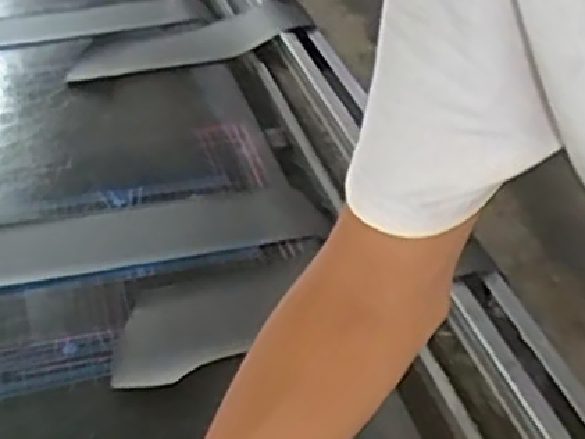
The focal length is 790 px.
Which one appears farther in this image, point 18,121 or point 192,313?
point 18,121

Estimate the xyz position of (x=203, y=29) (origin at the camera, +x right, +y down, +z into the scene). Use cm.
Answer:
(-13.2, -26.7, 114.2)

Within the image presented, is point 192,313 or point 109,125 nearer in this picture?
point 192,313

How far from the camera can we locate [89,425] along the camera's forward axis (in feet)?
1.913

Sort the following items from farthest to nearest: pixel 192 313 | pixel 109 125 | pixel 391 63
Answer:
1. pixel 109 125
2. pixel 192 313
3. pixel 391 63

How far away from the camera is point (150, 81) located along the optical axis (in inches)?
40.25

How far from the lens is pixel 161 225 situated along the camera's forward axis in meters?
0.785

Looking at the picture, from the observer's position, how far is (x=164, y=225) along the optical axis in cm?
78.6

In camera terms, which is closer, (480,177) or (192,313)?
(480,177)

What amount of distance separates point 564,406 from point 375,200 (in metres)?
0.332

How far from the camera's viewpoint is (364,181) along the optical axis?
0.380m

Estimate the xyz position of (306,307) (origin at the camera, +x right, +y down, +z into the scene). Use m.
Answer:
(0.006, 0.048, 0.426)

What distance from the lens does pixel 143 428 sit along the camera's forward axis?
1.903 ft

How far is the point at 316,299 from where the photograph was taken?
0.423m

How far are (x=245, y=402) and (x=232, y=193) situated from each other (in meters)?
0.438

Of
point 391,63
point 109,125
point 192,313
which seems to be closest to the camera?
point 391,63

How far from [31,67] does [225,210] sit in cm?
42.8

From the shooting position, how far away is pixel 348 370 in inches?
16.22

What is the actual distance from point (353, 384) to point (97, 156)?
556mm

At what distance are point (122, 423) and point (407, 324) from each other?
0.271 m

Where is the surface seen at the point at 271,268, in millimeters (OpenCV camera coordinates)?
(-22, 46, 733)

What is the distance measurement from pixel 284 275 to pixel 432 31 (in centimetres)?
41.9

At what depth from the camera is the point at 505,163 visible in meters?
0.354
